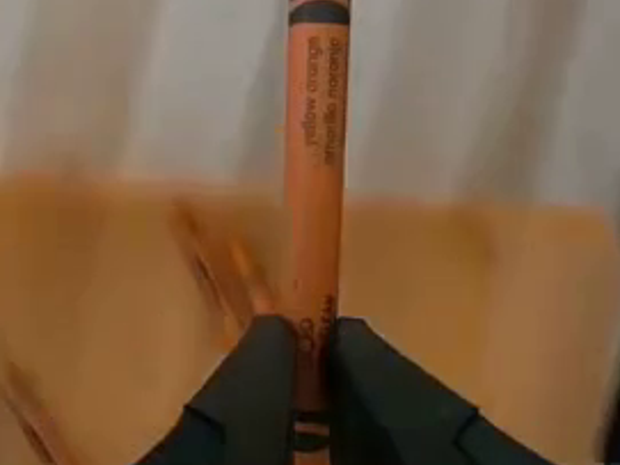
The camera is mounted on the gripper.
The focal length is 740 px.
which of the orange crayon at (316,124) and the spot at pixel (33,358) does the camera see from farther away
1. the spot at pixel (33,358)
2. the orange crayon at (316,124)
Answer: 1
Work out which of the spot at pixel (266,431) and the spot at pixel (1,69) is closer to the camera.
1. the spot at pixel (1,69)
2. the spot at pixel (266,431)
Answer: 2
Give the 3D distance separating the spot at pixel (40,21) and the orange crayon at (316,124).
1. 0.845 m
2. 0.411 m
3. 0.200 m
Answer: 3
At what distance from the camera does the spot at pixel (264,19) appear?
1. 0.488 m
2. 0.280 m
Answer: 2
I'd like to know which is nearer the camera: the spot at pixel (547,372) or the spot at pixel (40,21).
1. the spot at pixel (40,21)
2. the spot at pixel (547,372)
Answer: 1
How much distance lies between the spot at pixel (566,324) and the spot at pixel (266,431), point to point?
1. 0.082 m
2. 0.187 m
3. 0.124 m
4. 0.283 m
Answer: 4
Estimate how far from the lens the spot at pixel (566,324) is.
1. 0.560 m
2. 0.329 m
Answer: 2
